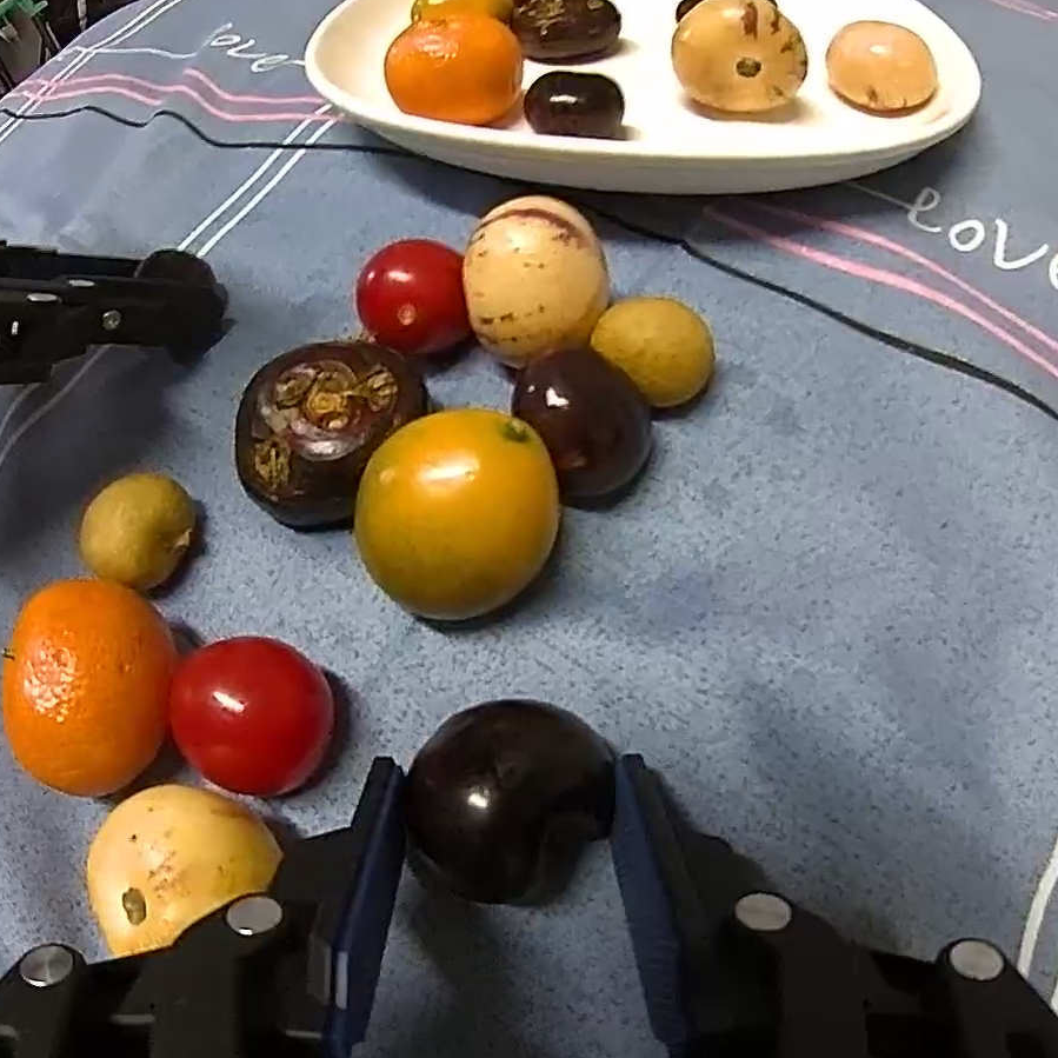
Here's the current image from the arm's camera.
Operator: Always grabbing the leftmost remaining item in view, which of the red tomato seen at [252, 716] or the dark plum gets picked second?
Robot: the dark plum
Operator: If the brown mottled fruit seen at [328, 430] and the pale yellow fruit seen at [175, 869] were towed in a line straight toward the camera, would the brown mottled fruit seen at [328, 430] be in front?
Robot: no
Operator: Moving the center of a region of interest from the pale yellow fruit seen at [175, 869] over to the big yellow-orange fruit seen at [458, 512], is the horizontal move to the right or left?
Robot: right
Operator: In standard image coordinates, where y grows downward, which of the big yellow-orange fruit seen at [458, 512] or the dark plum has the smaller y value?
Robot: the big yellow-orange fruit
Operator: Suppose the robot is aiming for the pale yellow fruit seen at [175, 869] but is positioned above the dark plum by mistake. To fix this, should it move left or right?
Robot: left
Operator: If the red tomato seen at [252, 716] were pushed toward the right edge of the photo, would it get horizontally farther from the big yellow-orange fruit seen at [458, 512]?
Robot: no
